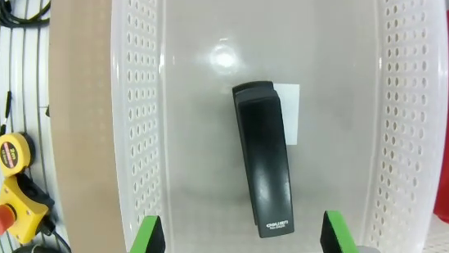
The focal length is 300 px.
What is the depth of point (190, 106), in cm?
23.9
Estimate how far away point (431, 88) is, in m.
0.175
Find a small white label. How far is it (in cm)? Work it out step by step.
Position in the image: (288, 91)
Endpoints: (286, 83), (286, 144)
Size in pixels = 144 − 83 = 61 px
Actual size ≈ 5.0 cm
Depth = focal length × actual size ÷ size in pixels = 300 × 5.0 ÷ 61 = 24.6 cm
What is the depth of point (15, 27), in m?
0.339
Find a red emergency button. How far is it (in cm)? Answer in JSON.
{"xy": [1, 218], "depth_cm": 30.2}
